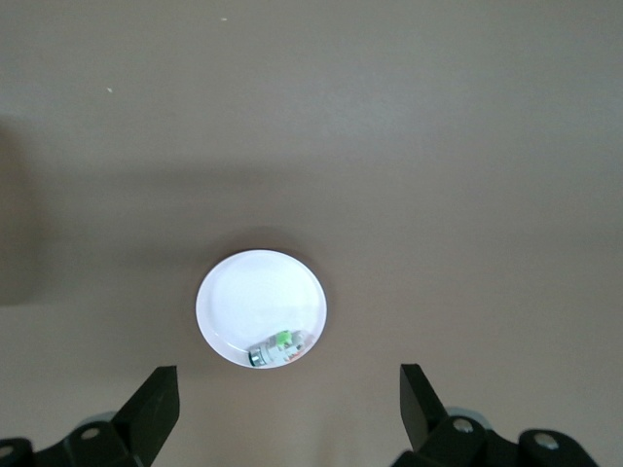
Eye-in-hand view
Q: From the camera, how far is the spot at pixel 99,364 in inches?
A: 22.1 inches
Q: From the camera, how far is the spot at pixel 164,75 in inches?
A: 18.4 inches
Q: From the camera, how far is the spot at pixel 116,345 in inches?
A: 21.9 inches
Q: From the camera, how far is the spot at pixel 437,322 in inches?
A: 22.8 inches
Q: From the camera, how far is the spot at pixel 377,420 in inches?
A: 24.4 inches
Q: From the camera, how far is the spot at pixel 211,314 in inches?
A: 21.4 inches
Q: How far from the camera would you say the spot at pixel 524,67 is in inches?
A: 19.3 inches
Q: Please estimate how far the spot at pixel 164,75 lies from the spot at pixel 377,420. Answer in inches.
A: 23.8 inches
